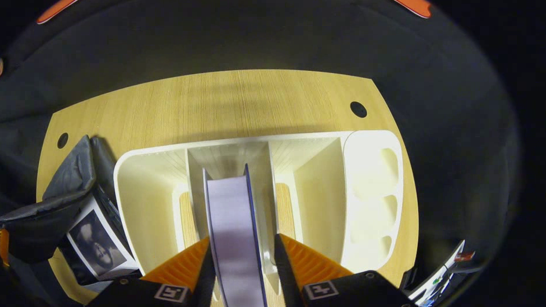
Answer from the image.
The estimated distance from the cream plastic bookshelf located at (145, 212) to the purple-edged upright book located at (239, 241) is 0.171 m.
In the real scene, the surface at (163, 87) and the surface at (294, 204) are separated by 0.454 m, point to point.
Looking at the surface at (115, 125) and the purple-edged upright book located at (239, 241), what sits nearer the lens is the purple-edged upright book located at (239, 241).
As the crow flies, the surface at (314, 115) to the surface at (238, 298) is 0.415 m.
